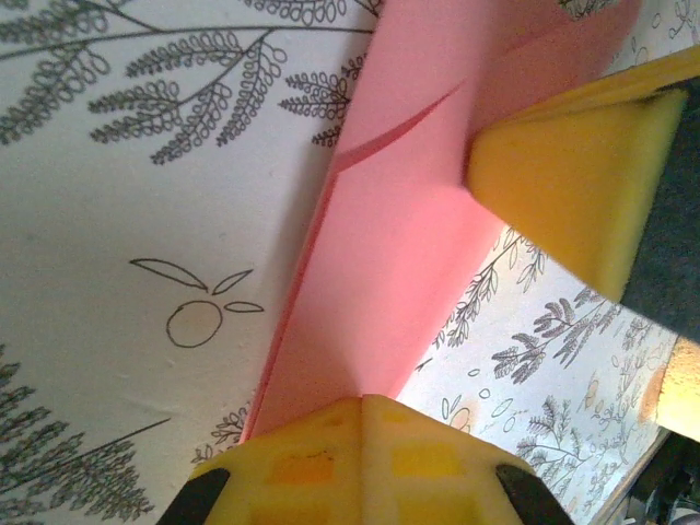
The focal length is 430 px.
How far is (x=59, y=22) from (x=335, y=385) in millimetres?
71

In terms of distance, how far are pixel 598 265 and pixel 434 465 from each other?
0.146 feet

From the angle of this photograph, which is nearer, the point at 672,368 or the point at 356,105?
the point at 356,105

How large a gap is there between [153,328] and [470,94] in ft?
0.25

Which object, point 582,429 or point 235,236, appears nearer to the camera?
point 235,236

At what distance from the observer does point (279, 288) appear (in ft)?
0.24

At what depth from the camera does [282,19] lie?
6.3 cm

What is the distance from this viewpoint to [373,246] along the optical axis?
83 mm

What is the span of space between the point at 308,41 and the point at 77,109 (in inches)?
1.37

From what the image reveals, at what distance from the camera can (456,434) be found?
0.07 m

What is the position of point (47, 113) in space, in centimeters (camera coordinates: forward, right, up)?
(4.9, -3.6, 1.7)

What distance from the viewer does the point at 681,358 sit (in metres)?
0.26

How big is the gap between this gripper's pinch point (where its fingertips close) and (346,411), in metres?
0.01

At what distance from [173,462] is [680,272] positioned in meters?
0.09

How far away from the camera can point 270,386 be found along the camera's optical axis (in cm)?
7.7

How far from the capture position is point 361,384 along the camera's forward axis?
9.1cm

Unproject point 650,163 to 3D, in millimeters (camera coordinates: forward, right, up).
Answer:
(64, 45, 15)

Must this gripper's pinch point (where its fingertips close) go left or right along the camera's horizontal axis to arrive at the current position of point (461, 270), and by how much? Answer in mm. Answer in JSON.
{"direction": "right", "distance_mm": 24}

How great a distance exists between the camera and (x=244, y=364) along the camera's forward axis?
74mm

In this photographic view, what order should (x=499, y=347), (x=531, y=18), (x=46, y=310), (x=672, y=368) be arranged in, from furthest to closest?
(x=672, y=368)
(x=499, y=347)
(x=531, y=18)
(x=46, y=310)

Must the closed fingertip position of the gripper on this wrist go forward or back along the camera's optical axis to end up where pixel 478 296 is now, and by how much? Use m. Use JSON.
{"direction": "forward", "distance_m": 0.020}

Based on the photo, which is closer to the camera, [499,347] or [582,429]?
[499,347]

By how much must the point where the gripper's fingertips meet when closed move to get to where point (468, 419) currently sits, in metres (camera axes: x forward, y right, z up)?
(0.033, 0.033, -0.012)

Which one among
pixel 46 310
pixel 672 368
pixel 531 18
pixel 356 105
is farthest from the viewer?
pixel 672 368

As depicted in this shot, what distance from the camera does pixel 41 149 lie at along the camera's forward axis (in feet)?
0.16

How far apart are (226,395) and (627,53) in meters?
0.15

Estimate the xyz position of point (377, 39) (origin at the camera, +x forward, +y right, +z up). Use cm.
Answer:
(7.3, 0.4, 3.9)
